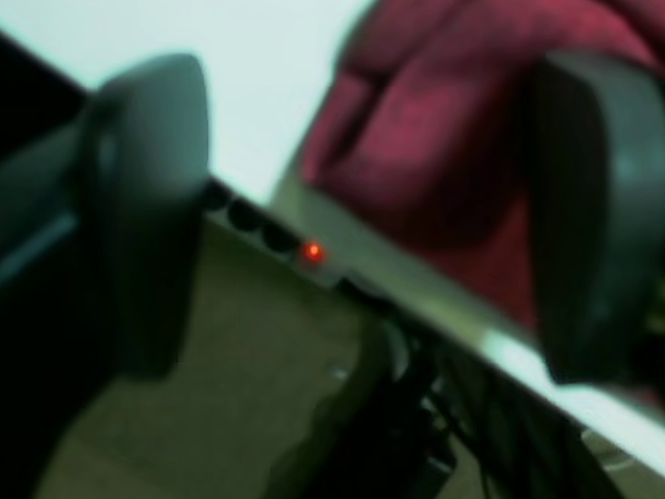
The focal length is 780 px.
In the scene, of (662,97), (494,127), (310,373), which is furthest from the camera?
(310,373)

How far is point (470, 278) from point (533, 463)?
42.4cm

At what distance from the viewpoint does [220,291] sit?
3.072 feet

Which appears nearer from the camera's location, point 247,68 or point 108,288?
point 108,288

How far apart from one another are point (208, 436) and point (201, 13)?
915mm

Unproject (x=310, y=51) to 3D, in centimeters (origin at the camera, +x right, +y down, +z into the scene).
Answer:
(-0.3, -3.0, 11.7)

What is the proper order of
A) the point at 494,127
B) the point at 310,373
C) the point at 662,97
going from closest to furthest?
the point at 662,97
the point at 494,127
the point at 310,373

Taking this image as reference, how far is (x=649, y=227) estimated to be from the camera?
0.080 metres

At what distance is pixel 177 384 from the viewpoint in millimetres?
966

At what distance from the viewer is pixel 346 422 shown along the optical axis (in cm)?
98.2

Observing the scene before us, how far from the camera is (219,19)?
11.5cm

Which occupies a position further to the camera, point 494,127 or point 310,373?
point 310,373

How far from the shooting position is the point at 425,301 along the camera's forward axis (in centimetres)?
13.0

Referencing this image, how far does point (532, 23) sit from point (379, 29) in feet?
0.075

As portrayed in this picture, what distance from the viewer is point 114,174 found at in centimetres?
8.3

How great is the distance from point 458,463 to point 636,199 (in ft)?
3.147

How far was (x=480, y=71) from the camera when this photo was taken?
0.349 feet

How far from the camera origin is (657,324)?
87 mm

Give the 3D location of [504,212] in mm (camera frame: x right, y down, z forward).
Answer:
(25, -5, 110)

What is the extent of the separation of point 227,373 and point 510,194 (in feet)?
2.890

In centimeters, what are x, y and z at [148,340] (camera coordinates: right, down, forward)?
(-2.2, 1.1, 9.7)

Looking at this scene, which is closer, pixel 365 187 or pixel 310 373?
pixel 365 187

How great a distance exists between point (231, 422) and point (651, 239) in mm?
935
